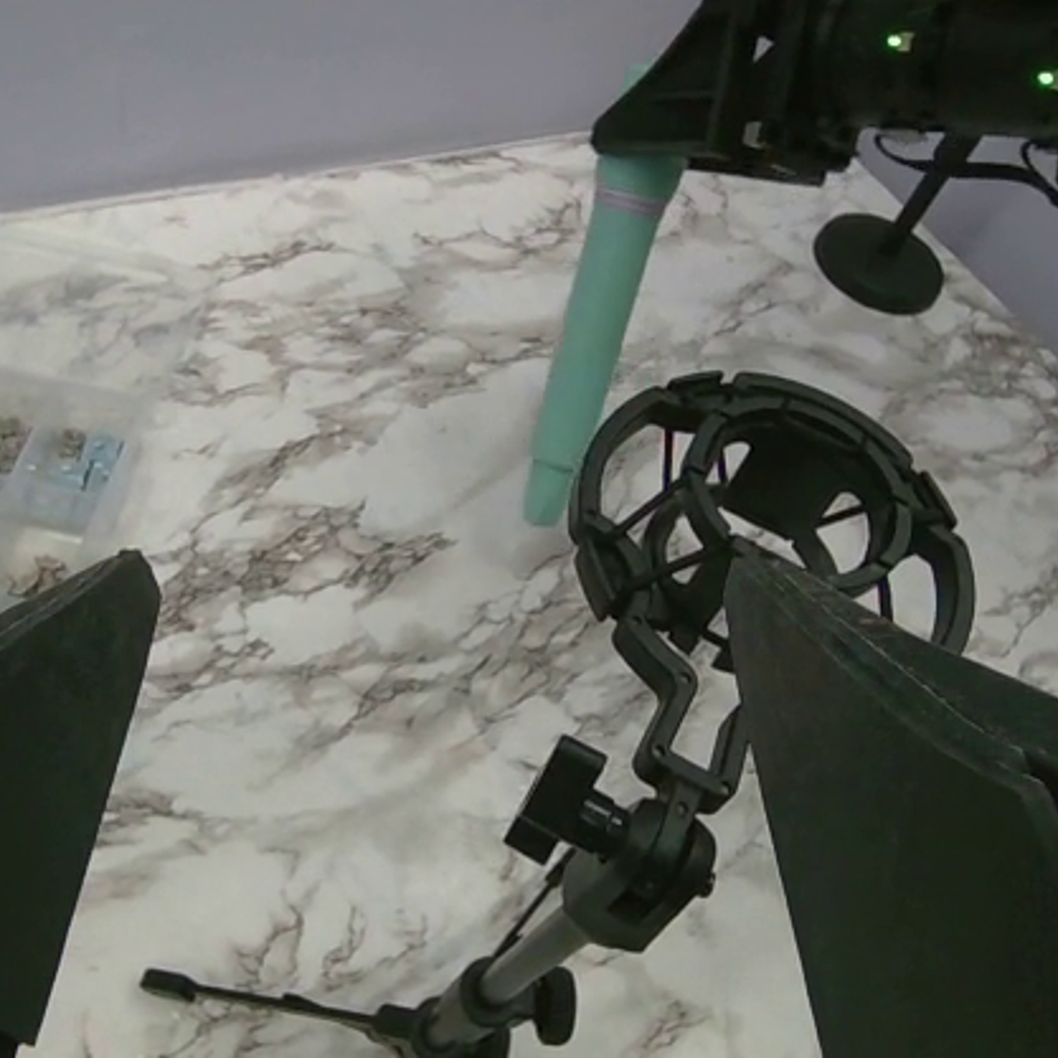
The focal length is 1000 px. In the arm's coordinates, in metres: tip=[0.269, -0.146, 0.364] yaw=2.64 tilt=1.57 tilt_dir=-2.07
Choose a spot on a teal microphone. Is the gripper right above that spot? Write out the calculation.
Teal microphone: pixel (638, 189)
Spot straight below the gripper: (294, 1033)
Offset right in the image ≈ 0.119 m
Offset up in the image ≈ 0.351 m
Image right, in the arm's axes = (cos(yaw), sin(yaw)) = (cos(2.64), sin(2.64)) = (-0.877, 0.481)
Image up, in the arm's axes = (-sin(yaw), cos(yaw)) = (-0.481, -0.877)
Move = offset right × image right + offset up × image up = 0.119 × (-0.877, 0.481) + 0.351 × (-0.481, -0.877) = (-0.273, -0.251) m
Target = tip + move = (0.269, -0.146) + (-0.273, -0.251) = (-0.004, -0.397) m
Length of the move = √((-0.273)² + (-0.251)²) = 0.371 m
Lined up (within 0.02 m)? 0.371 ≥ 0.02, so no
